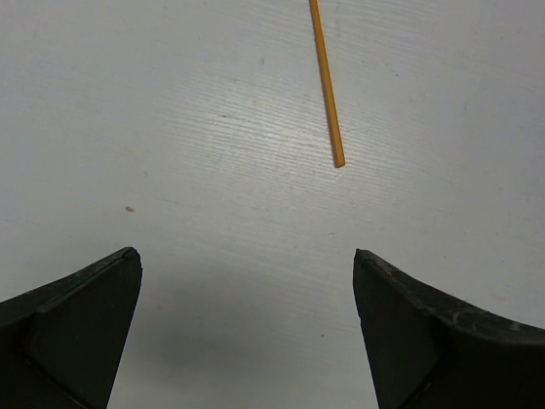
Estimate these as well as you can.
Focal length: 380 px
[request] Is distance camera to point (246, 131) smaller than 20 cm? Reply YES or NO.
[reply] NO
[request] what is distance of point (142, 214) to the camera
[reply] 28.8 cm from the camera.
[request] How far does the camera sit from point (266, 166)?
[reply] Approximately 29.5 cm.
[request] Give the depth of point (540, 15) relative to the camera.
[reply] Roughly 31.4 cm from the viewpoint.
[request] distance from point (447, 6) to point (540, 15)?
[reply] Around 7.6 cm, point to point.
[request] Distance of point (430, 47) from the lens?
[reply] Looks like 30.6 cm.
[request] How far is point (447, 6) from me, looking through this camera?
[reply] Its depth is about 30.7 cm.
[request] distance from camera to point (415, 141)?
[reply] It's 30.5 cm away.
